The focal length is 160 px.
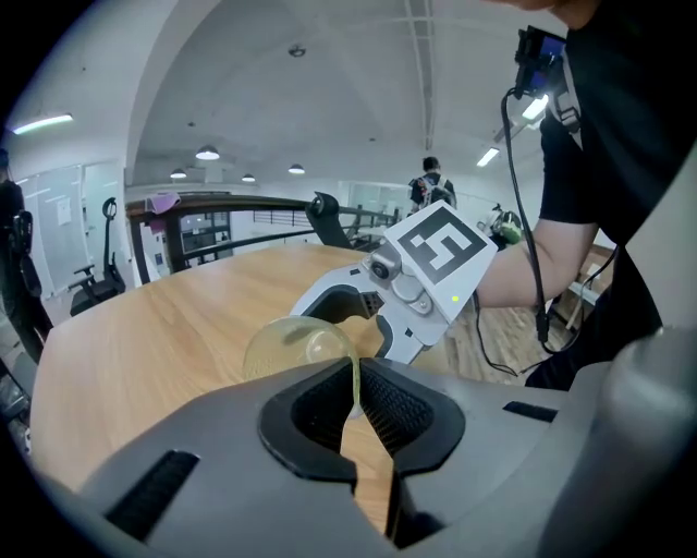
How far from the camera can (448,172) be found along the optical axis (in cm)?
409.3

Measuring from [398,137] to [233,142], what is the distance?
4.589m

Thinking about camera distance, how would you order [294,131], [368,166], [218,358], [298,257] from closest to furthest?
[218,358] < [298,257] < [294,131] < [368,166]

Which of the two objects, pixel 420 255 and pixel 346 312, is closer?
pixel 420 255

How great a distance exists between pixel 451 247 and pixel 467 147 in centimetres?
562.2

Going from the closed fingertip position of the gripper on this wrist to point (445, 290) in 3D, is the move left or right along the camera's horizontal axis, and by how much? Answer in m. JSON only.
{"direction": "right", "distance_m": 0.057}

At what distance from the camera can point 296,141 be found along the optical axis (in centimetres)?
373.0

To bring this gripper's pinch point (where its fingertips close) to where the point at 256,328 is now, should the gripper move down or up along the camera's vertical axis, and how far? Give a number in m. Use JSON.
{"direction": "down", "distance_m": 0.040}

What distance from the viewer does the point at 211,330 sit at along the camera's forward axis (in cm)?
23.9

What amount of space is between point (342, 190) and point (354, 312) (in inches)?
247.65

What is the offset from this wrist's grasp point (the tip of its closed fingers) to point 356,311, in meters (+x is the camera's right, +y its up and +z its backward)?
(-0.003, 0.013, -0.086)

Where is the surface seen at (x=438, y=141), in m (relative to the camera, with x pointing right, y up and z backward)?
(2.298, 3.684, -3.363)

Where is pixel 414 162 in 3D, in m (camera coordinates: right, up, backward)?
(1.930, 3.614, -4.372)

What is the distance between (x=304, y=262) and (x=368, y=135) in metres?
4.845

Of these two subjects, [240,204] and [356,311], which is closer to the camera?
[356,311]

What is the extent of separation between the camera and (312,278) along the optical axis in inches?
20.27

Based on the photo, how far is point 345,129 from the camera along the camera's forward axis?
336.9 cm

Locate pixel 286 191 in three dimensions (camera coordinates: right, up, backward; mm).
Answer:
(-2467, 3248, -5502)

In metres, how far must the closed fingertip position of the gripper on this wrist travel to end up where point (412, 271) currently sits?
0.072

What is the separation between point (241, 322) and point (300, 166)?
237.39 inches

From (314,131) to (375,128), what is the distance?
62.14 inches

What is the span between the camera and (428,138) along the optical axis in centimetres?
333.7

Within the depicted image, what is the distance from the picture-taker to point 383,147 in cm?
405.2

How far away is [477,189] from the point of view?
3984mm

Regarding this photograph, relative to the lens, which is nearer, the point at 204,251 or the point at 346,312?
the point at 346,312

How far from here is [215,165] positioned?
12.112 feet

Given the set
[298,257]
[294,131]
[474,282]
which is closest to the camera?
[474,282]
